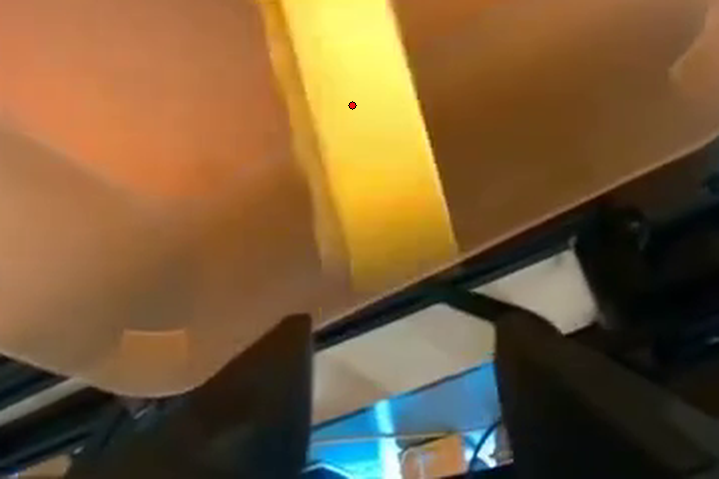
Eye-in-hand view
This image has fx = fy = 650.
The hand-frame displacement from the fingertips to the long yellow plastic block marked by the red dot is 1.1 centimetres to the left, 3.9 centimetres up and 0.8 centimetres forward.
